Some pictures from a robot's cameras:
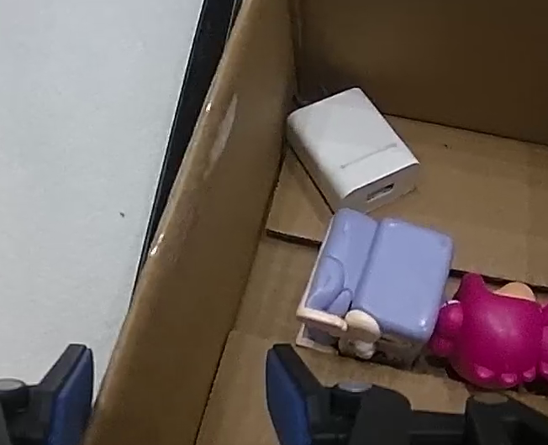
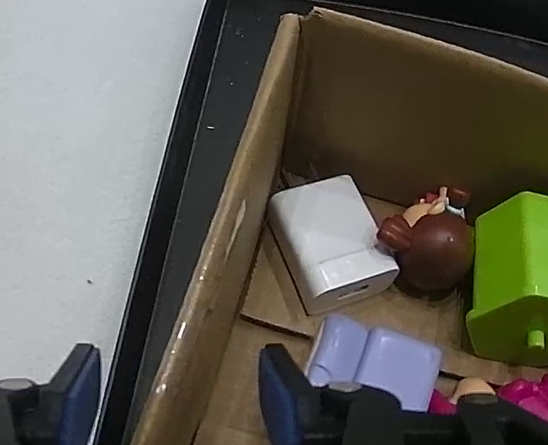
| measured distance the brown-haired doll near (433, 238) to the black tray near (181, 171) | 11.3 centimetres |
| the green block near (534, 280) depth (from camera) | 20.7 centimetres |
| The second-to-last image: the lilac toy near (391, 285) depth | 20.2 centimetres |
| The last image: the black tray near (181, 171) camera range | 27.3 centimetres |
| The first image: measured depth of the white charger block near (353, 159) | 24.3 centimetres |
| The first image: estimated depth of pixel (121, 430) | 14.3 centimetres |
